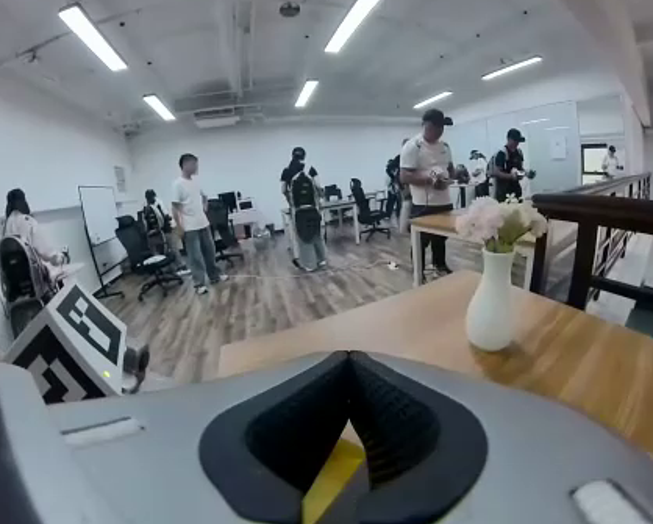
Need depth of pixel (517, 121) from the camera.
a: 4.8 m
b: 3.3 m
b
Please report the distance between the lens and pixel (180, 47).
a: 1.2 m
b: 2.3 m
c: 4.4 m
b
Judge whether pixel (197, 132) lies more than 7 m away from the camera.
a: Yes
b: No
b
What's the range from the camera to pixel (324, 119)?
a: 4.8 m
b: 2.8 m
a
